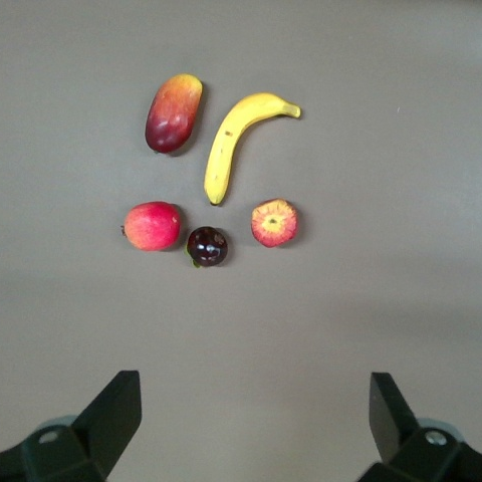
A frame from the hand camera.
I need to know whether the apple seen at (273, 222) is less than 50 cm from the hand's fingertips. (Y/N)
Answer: Y.
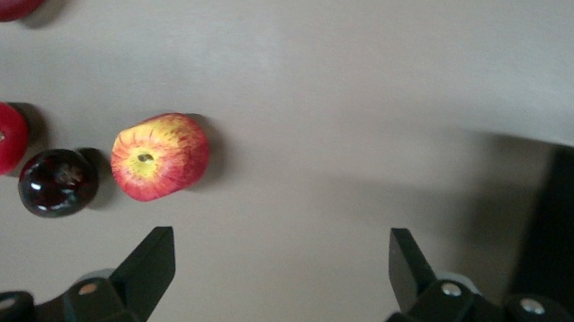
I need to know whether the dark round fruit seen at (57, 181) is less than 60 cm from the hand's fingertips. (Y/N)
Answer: Y.
